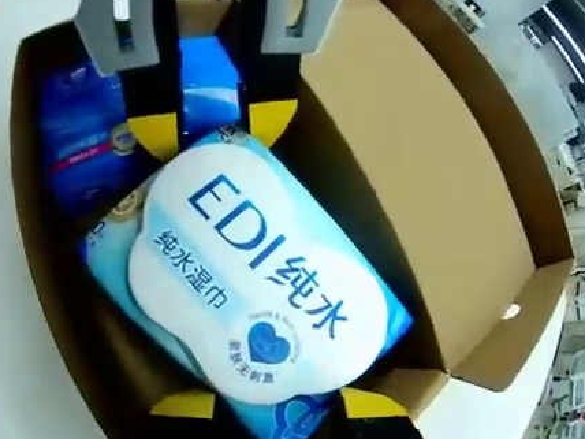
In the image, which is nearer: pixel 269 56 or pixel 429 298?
pixel 269 56

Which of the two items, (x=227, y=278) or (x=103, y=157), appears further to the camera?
(x=103, y=157)

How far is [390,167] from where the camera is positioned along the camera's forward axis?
0.487ft

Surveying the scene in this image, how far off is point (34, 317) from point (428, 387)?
0.241 m

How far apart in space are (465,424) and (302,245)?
13.96 inches

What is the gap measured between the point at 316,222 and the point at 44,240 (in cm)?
12.2

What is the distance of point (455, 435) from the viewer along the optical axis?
0.231 meters

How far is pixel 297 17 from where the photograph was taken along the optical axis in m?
0.087

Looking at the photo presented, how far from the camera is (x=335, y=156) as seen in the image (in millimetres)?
153

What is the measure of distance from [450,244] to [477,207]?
0.044 meters

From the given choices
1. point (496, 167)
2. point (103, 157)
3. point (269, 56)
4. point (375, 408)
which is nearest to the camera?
point (375, 408)

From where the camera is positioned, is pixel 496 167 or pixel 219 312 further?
pixel 496 167

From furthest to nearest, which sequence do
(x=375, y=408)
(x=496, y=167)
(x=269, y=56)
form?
(x=496, y=167) → (x=269, y=56) → (x=375, y=408)

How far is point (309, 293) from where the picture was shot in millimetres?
96

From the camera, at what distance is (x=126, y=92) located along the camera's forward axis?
0.289 ft

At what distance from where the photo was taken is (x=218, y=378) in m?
0.080

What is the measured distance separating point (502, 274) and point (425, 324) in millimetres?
84

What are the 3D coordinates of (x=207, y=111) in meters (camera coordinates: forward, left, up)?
(0.155, 0.048, 0.065)

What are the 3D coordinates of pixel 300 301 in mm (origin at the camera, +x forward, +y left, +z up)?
(94, -3, -28)

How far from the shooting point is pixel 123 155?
129mm

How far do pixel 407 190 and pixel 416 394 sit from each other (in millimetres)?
110

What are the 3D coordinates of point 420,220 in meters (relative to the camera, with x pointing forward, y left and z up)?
(0.146, -0.070, 0.001)

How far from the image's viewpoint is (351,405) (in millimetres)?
80
